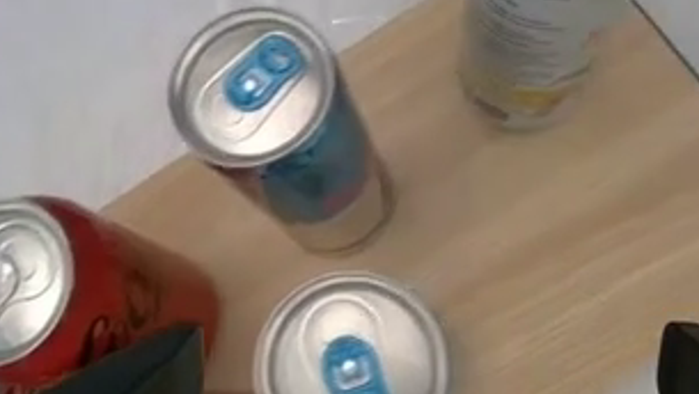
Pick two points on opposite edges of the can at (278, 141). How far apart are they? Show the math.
Actual size ≈ 4.5 cm
Edges: (235, 185), (342, 78)
Apparent size = √((342 - 235)² + (185 - 78)²) = 151 px
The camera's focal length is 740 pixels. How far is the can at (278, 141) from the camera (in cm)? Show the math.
Depth = focal length × actual size / apparent size = 740 × 4.5 / 151 = 22.1 cm
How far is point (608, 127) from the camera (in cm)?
32.9
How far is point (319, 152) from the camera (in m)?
0.225
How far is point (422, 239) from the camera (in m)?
0.334
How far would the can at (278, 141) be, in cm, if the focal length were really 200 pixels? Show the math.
Depth = focal length × actual size / apparent size = 200 × 4.5 / 151 = 6.0 cm
